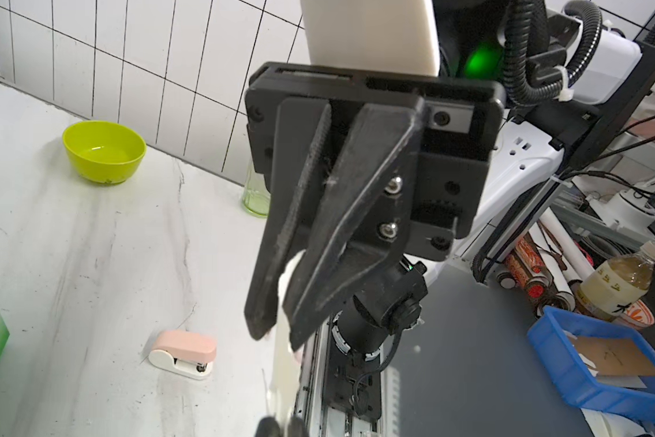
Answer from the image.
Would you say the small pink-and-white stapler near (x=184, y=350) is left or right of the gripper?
left
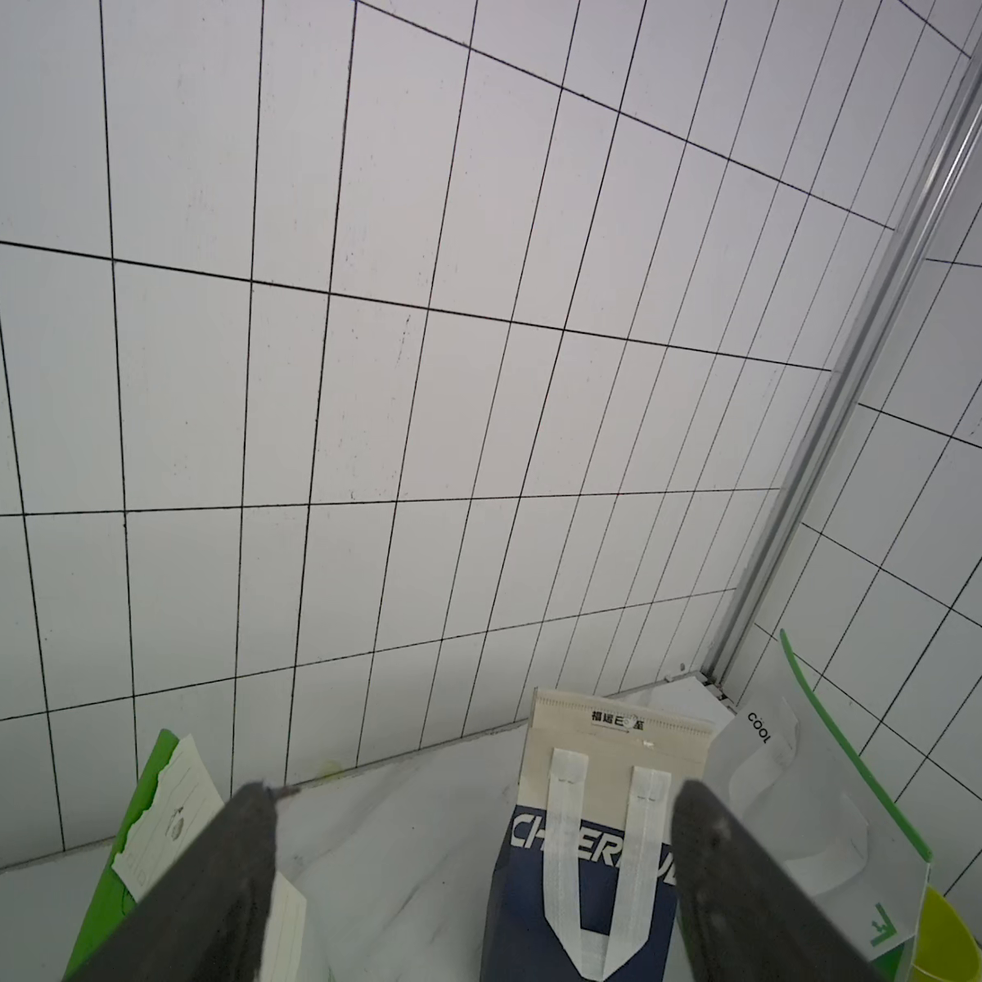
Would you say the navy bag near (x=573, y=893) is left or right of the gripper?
right
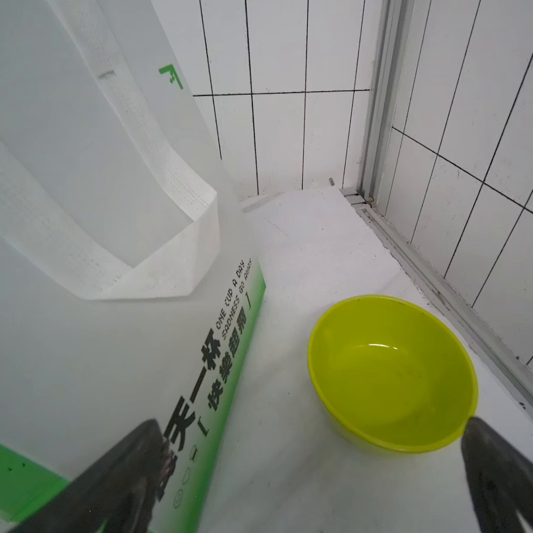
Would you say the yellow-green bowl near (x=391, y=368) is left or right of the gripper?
right
